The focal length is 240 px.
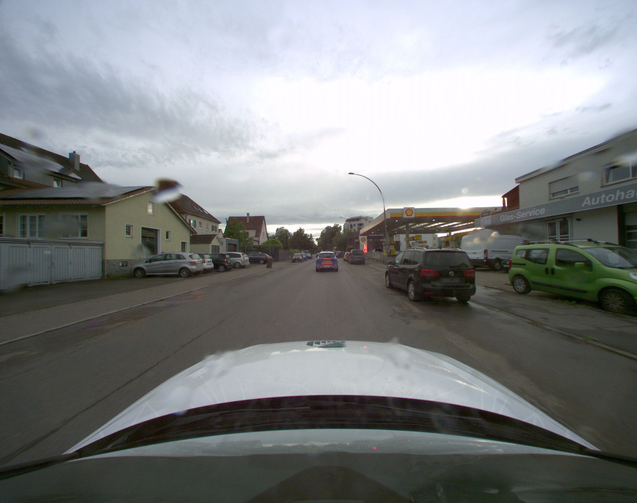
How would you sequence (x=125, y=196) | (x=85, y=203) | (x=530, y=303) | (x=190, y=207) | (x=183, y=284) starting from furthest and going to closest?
(x=190, y=207)
(x=125, y=196)
(x=85, y=203)
(x=183, y=284)
(x=530, y=303)

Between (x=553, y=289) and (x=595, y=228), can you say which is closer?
(x=553, y=289)

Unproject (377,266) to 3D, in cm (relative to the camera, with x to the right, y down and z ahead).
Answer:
(551, 161, 2420)

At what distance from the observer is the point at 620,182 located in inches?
521

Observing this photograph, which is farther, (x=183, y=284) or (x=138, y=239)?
(x=138, y=239)

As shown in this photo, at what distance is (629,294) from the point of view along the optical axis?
5.30 metres

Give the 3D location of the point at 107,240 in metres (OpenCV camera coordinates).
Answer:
(-12.99, -0.57, 14.37)

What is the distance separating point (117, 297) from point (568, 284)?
14554 millimetres

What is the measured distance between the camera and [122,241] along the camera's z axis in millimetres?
15434

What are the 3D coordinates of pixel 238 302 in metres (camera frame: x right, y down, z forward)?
(-2.76, 1.69, 7.77)

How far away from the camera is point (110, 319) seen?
616 centimetres

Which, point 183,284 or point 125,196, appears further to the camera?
point 125,196

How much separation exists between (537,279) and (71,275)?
20421mm

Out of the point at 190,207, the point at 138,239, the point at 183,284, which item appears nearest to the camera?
the point at 183,284

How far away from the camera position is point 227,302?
311 inches

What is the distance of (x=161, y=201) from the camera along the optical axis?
1928 cm

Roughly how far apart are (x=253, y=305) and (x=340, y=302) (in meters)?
2.62

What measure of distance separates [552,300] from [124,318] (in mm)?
11780

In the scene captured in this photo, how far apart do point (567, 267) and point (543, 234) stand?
699 inches

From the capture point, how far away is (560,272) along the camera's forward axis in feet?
22.0

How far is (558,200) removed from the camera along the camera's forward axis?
15.7 metres

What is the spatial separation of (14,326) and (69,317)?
2.92ft

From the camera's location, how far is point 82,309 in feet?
23.1
